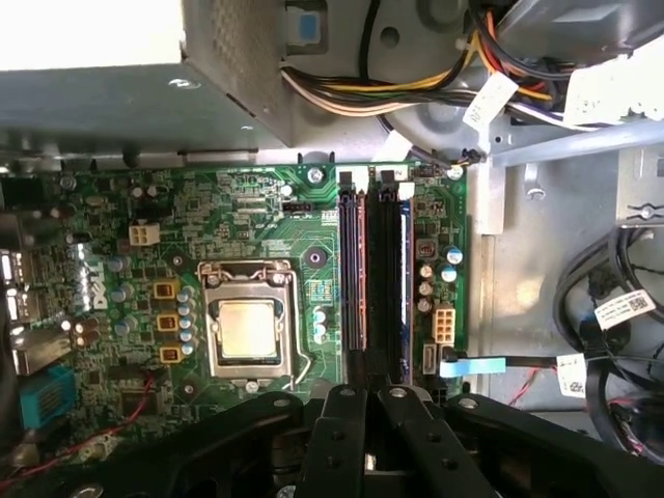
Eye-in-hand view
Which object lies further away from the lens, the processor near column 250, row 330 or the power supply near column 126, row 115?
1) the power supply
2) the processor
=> 2)
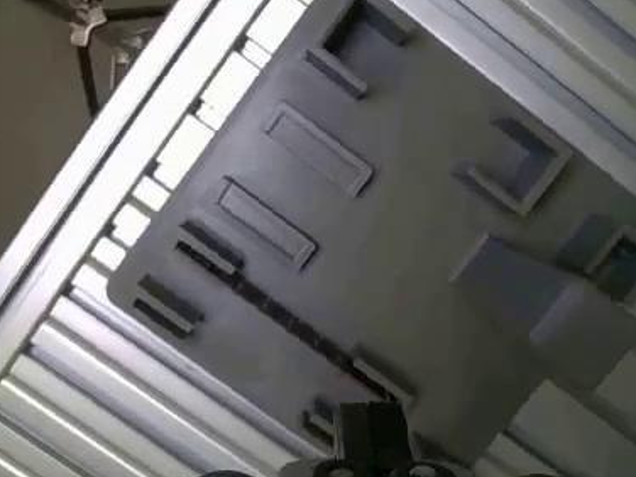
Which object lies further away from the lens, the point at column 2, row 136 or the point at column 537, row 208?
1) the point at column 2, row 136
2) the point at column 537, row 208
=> 1)
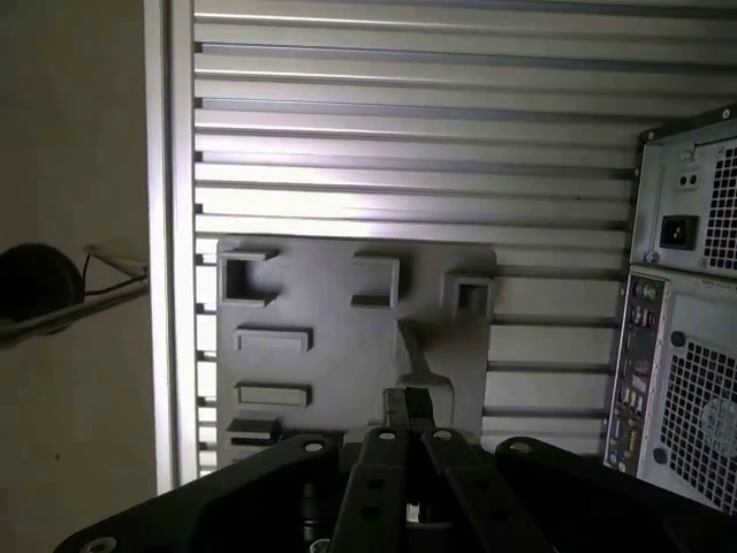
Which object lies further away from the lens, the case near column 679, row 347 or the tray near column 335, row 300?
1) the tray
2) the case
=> 1)
